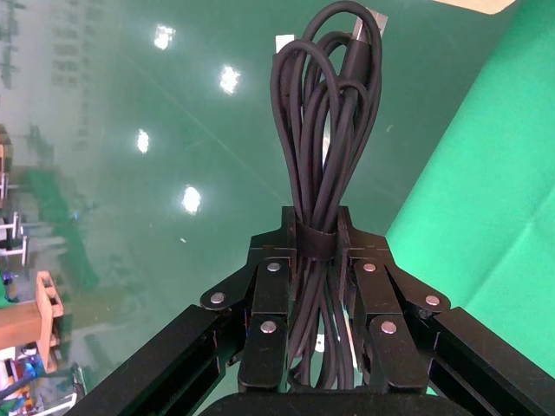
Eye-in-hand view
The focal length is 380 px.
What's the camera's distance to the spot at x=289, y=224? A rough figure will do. ~15 centimeters
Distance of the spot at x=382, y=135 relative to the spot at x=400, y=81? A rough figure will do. ~6 centimeters
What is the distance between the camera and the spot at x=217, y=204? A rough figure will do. ~70 centimeters
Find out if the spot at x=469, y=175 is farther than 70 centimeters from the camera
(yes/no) no
